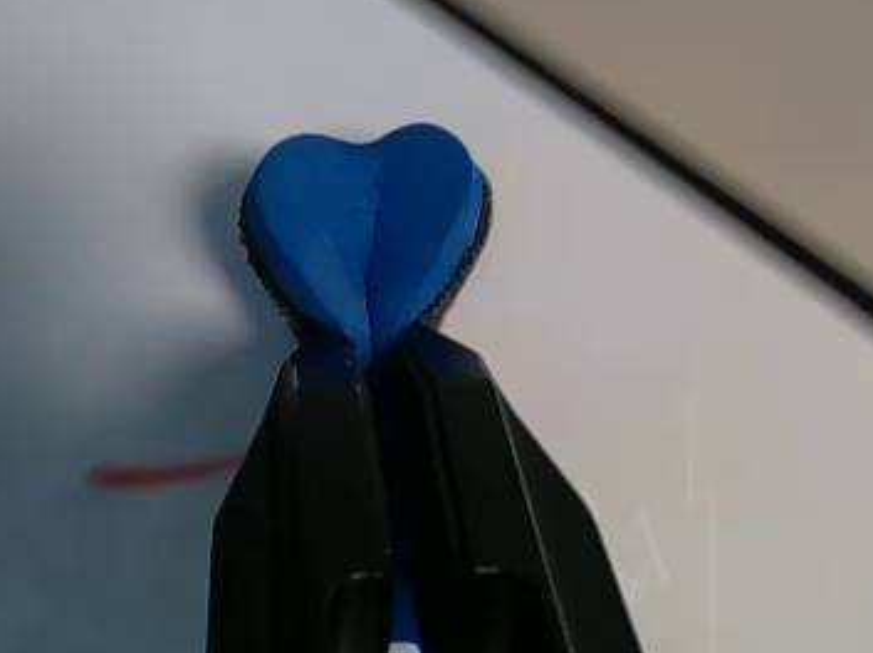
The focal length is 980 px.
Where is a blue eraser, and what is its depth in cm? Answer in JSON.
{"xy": [357, 218], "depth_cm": 14.8}
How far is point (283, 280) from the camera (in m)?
0.14
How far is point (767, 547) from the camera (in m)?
0.17
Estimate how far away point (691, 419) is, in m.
0.17
